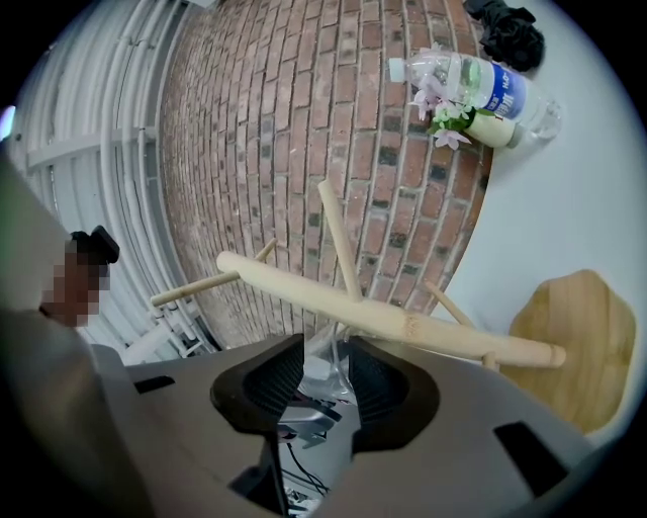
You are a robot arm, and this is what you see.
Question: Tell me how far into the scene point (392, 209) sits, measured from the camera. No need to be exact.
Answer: About 34 cm from the camera.

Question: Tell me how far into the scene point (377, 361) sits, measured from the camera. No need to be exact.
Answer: About 7 cm from the camera.

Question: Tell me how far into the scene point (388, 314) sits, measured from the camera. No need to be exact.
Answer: About 9 cm from the camera.

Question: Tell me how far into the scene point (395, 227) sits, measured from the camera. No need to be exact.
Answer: About 35 cm from the camera.

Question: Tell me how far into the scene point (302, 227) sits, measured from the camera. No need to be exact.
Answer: About 45 cm from the camera.

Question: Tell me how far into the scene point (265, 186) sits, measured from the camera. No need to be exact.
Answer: About 45 cm from the camera.

